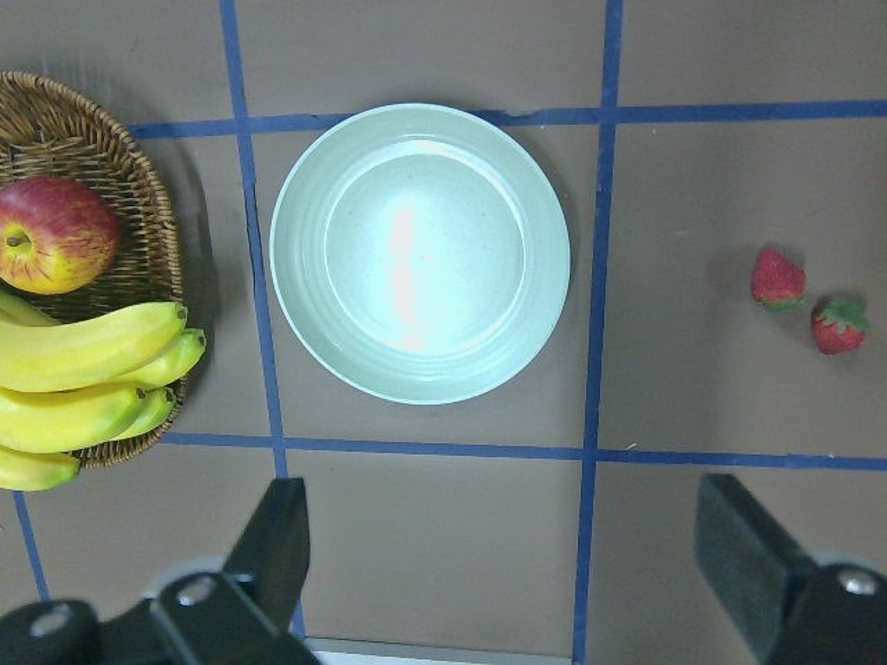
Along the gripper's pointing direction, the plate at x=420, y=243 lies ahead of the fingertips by 28.9 cm.
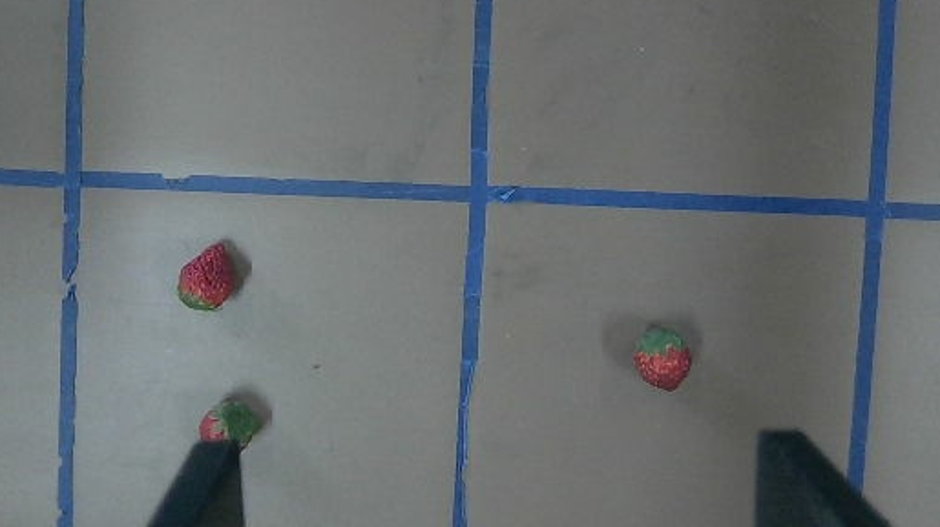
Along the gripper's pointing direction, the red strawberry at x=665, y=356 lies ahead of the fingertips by 31.2 cm.
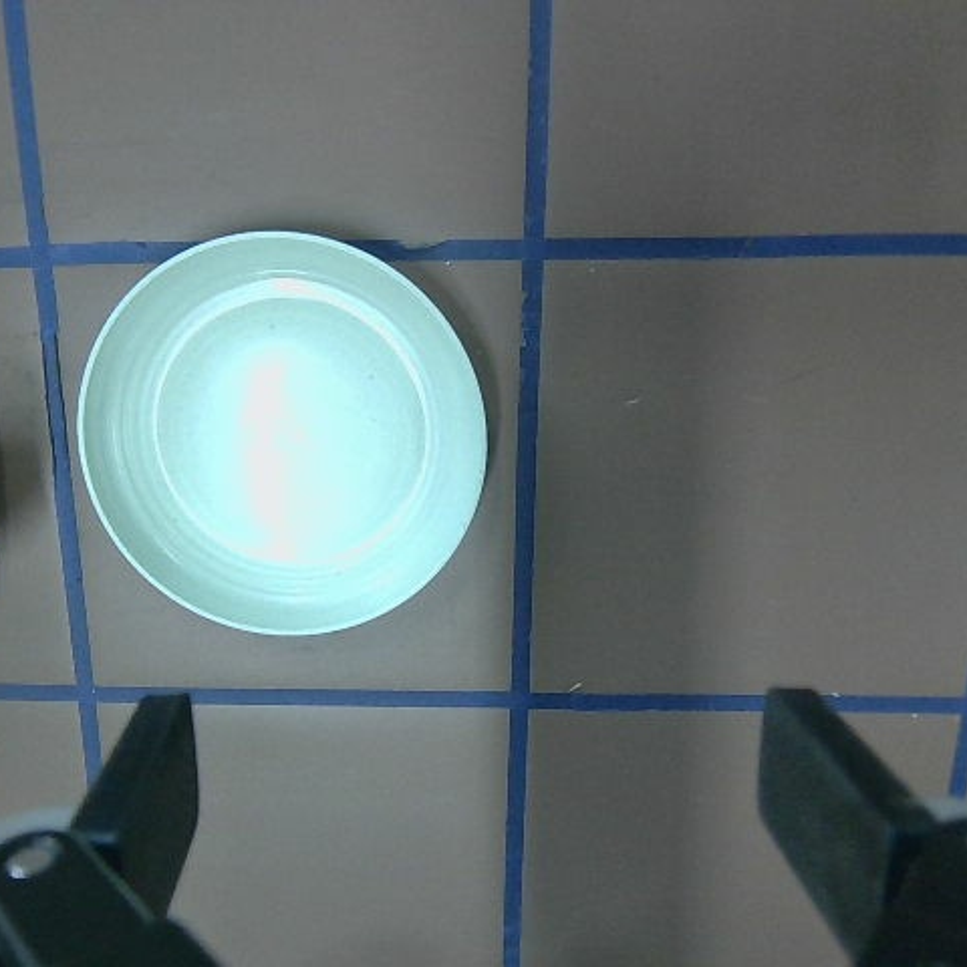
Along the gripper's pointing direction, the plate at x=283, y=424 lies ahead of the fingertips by 31.4 cm.
